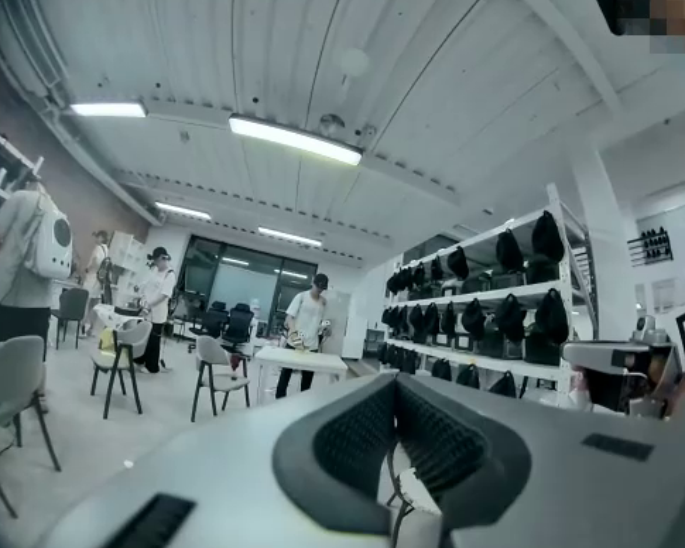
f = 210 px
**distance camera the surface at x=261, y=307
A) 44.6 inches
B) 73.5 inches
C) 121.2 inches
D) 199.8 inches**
D) 199.8 inches

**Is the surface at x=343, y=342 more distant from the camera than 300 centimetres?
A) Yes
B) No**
A) Yes

